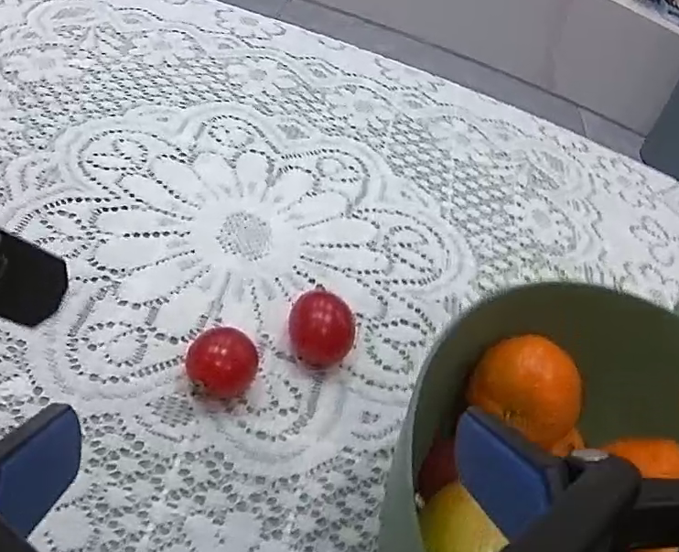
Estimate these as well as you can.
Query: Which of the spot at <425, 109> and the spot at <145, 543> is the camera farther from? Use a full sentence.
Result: Between the spot at <425, 109> and the spot at <145, 543>, the object deeper in the scene is the spot at <425, 109>.
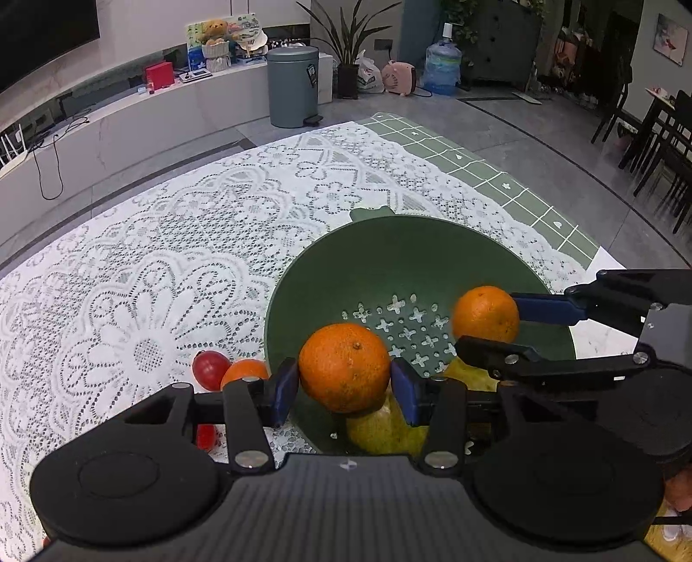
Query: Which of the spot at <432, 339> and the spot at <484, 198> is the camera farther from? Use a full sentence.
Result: Between the spot at <432, 339> and the spot at <484, 198>, the object deeper in the scene is the spot at <484, 198>.
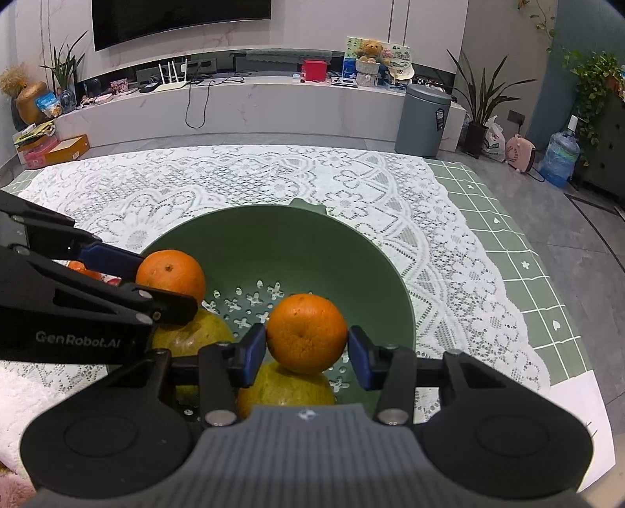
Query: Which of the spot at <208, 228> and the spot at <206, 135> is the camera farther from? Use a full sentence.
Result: Between the spot at <208, 228> and the spot at <206, 135>, the object deeper in the scene is the spot at <206, 135>.
